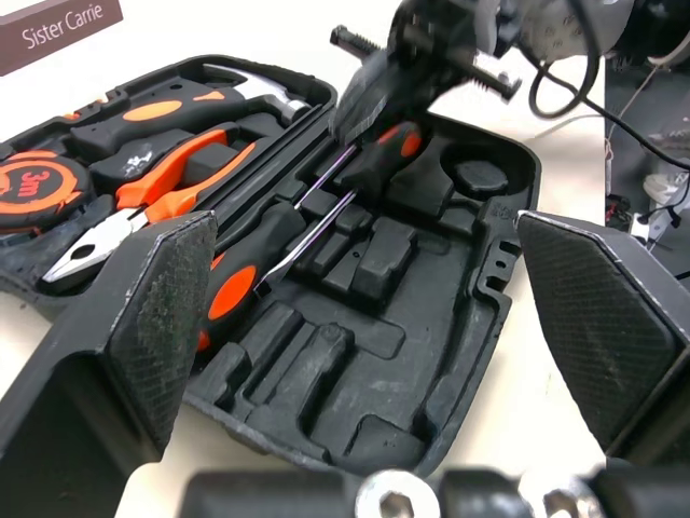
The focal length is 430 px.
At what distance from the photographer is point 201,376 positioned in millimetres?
172

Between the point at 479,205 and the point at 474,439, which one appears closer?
the point at 474,439

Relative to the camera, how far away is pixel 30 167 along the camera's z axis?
23.3 cm

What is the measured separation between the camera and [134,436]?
0.065 metres

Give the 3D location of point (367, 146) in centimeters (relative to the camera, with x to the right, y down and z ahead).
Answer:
(1.2, -6.6, 25.7)

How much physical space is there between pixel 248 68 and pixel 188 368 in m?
0.304

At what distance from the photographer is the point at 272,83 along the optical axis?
0.318 metres

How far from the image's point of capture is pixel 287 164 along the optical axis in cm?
24.6

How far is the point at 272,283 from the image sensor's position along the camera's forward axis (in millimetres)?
217

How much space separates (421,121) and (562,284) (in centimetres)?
21.7

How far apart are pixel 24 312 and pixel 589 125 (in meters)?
0.464

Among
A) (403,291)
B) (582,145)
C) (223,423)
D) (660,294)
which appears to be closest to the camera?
(660,294)

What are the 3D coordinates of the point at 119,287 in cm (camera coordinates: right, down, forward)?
(-3.4, 0.5, 6.3)

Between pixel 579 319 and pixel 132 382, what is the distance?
0.073 meters

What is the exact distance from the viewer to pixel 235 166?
0.794 ft

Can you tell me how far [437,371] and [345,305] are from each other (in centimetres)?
5.6

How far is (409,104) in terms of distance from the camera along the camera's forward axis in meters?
0.251

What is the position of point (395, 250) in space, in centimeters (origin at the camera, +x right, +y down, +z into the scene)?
(2.5, -0.3, 21.9)

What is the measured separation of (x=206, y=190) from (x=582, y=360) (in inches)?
7.87

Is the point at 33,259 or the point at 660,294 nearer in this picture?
the point at 660,294

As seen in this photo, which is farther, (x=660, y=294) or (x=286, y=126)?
(x=286, y=126)

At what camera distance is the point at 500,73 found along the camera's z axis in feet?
0.758

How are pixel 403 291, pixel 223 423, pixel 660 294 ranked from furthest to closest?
pixel 403 291 > pixel 223 423 > pixel 660 294
